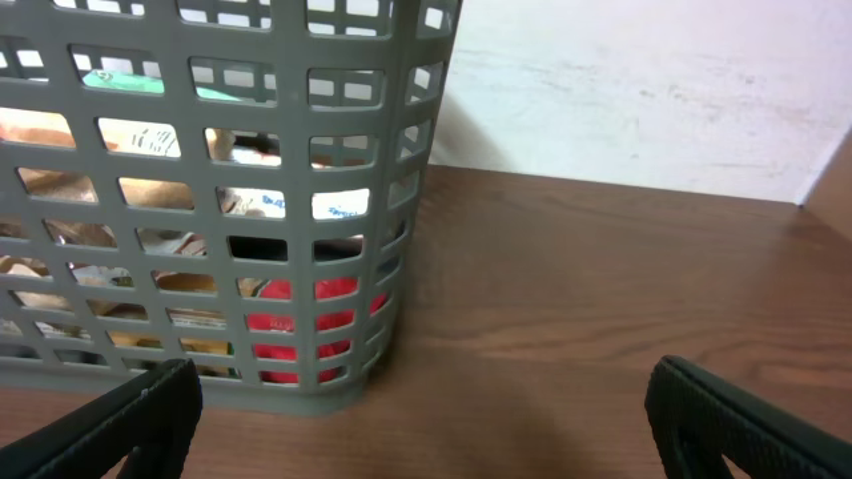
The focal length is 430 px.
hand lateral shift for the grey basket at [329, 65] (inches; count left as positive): 1.1
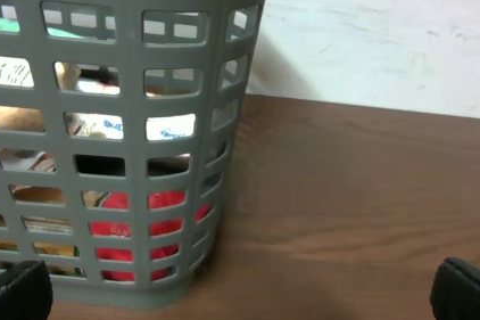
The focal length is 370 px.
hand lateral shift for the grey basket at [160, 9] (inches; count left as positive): 1.1
